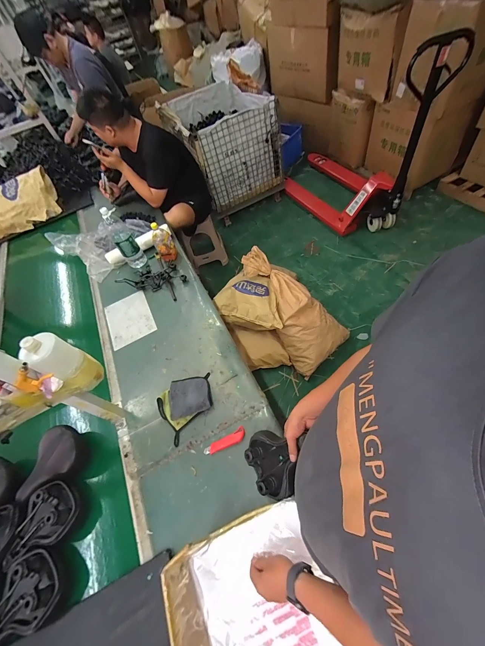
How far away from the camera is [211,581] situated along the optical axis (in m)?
0.613

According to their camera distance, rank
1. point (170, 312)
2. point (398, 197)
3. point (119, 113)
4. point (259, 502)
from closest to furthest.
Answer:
point (259, 502)
point (170, 312)
point (119, 113)
point (398, 197)

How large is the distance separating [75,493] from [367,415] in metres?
1.005

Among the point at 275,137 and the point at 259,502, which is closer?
the point at 259,502

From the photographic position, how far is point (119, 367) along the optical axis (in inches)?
44.15

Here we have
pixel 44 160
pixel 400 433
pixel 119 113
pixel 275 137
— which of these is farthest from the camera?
pixel 275 137

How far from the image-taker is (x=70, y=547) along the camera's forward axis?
801 mm

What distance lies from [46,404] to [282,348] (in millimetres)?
1204

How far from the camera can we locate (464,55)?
4.204ft

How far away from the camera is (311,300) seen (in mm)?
1545

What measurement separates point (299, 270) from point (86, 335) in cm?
170.0

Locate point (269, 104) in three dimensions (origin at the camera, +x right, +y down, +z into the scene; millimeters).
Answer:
(247, -1843, 2267)

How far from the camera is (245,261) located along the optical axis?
1.616 m

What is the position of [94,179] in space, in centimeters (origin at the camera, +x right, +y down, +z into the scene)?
(-112.6, -110.0, 211.9)

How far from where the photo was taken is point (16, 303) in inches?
82.88

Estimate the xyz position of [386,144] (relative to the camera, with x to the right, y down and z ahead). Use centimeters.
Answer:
(124.6, -151.5, 221.0)

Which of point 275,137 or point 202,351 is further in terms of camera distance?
point 275,137

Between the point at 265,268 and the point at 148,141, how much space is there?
3.571 feet

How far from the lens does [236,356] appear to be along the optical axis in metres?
1.038

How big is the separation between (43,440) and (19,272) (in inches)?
68.13

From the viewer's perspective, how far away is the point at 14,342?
1.600 meters

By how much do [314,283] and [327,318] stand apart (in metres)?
0.554

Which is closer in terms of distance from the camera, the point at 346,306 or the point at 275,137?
the point at 346,306
